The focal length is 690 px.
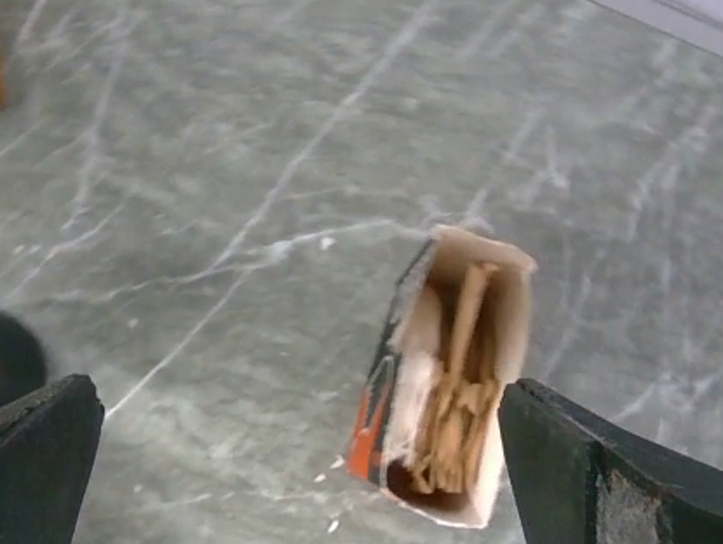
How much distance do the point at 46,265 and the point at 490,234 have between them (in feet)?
1.00

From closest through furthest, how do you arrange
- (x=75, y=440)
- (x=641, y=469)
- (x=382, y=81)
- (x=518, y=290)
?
(x=641, y=469)
(x=75, y=440)
(x=518, y=290)
(x=382, y=81)

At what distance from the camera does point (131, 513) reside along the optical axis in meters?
0.43

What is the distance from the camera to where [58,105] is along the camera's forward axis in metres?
0.47

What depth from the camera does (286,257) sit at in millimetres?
471

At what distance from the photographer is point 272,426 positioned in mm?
446

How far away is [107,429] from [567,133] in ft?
1.25

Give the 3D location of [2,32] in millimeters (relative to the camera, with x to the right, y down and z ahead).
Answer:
(-257, -171, 482)

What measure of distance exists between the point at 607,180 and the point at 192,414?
1.100 ft

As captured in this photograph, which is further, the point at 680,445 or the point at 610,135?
the point at 610,135

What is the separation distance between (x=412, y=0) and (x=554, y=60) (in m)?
0.12

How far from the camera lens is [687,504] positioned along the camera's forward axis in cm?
7.7

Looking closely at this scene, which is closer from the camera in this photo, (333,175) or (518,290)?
(518,290)

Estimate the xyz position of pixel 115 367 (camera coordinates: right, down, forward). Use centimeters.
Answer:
(-16.3, 6.3, 44.3)

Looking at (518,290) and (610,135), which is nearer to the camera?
(518,290)

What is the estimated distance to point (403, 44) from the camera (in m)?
0.51

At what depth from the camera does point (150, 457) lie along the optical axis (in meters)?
0.43

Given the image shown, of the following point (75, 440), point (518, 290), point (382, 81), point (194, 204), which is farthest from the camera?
point (382, 81)

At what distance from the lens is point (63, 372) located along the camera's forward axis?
0.44 m

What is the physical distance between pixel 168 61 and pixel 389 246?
0.21 metres

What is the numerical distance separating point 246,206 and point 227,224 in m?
0.02

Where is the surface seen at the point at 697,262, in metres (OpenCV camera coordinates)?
(0.240, -0.007, 0.502)

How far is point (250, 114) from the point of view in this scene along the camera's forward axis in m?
0.49
